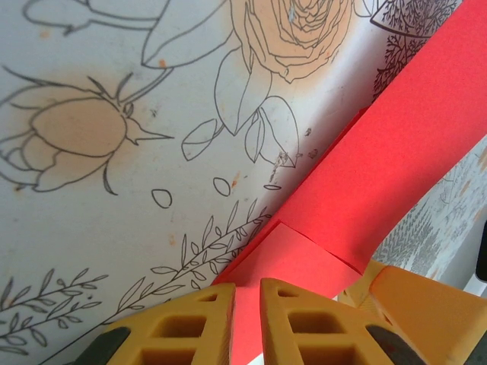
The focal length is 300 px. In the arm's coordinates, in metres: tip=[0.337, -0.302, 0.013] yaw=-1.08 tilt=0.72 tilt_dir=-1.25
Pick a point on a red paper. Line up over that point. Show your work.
Red paper: at (286, 256)
Spot straight below the gripper: (243, 291)
Offset right in the picture ≈ 0.018 m
Offset up in the picture ≈ 0.004 m
Picture right, in the arm's axes = (cos(yaw), sin(yaw)) = (cos(-1.08), sin(-1.08)) = (0.471, -0.882)
Picture up, in the arm's axes = (-sin(yaw), cos(yaw)) = (0.882, 0.471)
Move = offset right · picture right + offset up · picture up = 0.018 · (0.471, -0.882) + 0.004 · (0.882, 0.471) = (0.012, -0.014) m
Target = tip + move = (0.337, -0.302) + (0.012, -0.014) = (0.349, -0.316) m
Distance to move = √(0.012² + (-0.014)²) = 0.018 m
Already lined up (within 0.02 m)? 0.018 < 0.02, so yes
